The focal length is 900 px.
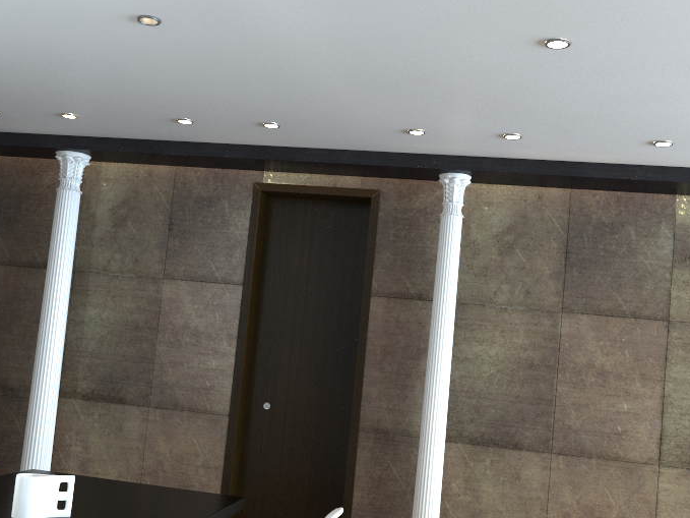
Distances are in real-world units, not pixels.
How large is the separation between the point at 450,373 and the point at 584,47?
301cm

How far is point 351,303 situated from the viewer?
701 centimetres

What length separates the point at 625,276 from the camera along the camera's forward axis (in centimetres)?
656

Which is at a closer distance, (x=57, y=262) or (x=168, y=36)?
(x=168, y=36)

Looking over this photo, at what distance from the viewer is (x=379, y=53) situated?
14.8ft

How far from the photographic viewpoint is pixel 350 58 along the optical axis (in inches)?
181

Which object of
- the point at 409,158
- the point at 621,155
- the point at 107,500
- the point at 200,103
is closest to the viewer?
the point at 107,500

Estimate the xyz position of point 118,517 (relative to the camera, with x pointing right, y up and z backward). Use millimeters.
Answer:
(-943, -1076, -3667)

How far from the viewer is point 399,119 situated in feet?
18.4

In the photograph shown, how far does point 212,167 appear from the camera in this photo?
698 centimetres

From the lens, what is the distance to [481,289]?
6.67m

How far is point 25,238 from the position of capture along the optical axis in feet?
23.5

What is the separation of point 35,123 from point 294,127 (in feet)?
6.54

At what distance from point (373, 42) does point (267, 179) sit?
9.04 feet

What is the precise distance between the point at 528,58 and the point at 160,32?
1794mm

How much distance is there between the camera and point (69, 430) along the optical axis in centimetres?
691

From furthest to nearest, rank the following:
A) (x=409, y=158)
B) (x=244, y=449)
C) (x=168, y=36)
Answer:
(x=244, y=449) > (x=409, y=158) > (x=168, y=36)

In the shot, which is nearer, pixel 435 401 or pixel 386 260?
pixel 435 401

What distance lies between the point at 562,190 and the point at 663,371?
145 cm

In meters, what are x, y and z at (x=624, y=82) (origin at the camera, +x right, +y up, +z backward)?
(1.39, 0.88, -4.65)

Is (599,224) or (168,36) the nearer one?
(168,36)

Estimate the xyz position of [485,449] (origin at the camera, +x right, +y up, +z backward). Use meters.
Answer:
(1.00, -1.36, -6.51)

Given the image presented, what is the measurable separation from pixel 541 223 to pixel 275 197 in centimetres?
205
